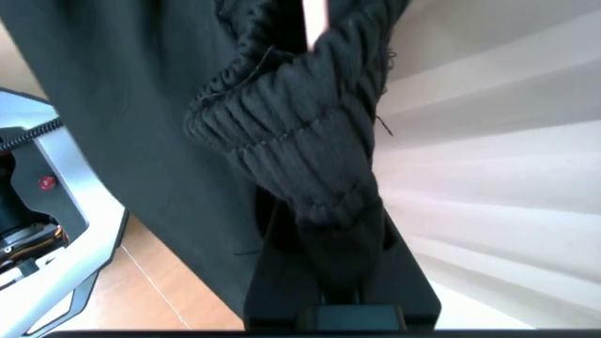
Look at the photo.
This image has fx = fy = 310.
deeper object, the surface at 572,284 vs the surface at 452,268: the surface at 452,268
range to the surface at 406,112: 760 mm
measured depth of the surface at 85,174: 720 mm
the surface at 126,305 depth (from camera): 979 mm
the surface at 462,98 depth (from camera): 629 mm
lens-to-surface at 56,210 distance: 690 mm
